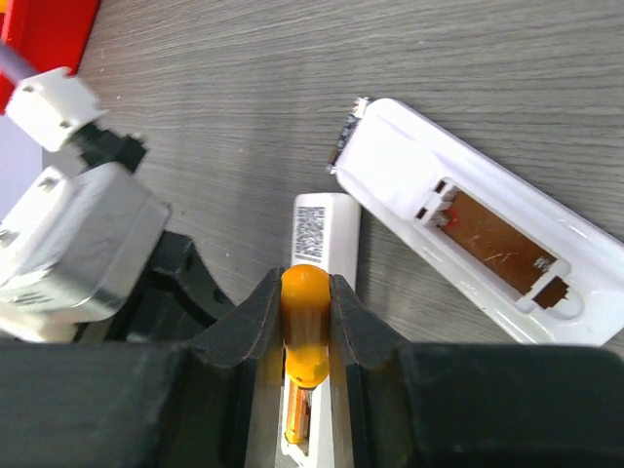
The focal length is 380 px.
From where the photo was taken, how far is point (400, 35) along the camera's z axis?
183 mm

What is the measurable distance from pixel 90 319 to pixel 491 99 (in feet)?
0.556

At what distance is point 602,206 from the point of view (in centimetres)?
13.6

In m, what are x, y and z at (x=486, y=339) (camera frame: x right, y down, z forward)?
(0.075, 0.046, 0.166)

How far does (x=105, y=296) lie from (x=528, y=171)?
0.156 meters

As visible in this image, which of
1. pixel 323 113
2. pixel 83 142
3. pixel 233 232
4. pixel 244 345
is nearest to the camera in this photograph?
pixel 244 345

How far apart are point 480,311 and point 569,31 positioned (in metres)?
0.114

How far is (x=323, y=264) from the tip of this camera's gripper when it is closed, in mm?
47

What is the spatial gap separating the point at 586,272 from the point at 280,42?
0.205 metres

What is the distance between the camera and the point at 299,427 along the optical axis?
0.684 ft

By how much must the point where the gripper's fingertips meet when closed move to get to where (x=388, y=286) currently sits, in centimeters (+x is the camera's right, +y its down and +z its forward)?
(4.1, 0.9, 4.7)

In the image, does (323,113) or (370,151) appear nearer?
(370,151)

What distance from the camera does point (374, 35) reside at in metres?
0.192

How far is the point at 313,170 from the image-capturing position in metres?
0.225

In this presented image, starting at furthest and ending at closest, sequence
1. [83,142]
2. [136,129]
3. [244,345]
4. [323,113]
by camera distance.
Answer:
[136,129] > [323,113] > [83,142] > [244,345]

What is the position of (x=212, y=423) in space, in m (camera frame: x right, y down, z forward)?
(-0.012, 0.023, 0.045)

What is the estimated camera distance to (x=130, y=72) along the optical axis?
0.375m

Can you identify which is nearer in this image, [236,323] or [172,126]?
[236,323]

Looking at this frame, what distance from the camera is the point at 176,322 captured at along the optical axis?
16.3 centimetres

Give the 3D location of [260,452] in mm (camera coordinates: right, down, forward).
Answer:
(-10, 44, 75)

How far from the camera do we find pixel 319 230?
7.75 inches

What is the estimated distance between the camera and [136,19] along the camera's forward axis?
36.0 centimetres

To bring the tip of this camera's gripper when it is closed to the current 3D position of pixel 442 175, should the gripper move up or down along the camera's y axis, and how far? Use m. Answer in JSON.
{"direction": "up", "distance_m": 0.041}

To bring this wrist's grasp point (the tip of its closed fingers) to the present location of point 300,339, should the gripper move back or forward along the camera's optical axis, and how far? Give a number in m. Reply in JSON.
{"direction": "back", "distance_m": 0.019}

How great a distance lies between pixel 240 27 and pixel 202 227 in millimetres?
150

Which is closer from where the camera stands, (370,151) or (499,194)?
(499,194)

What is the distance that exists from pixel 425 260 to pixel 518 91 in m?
0.082
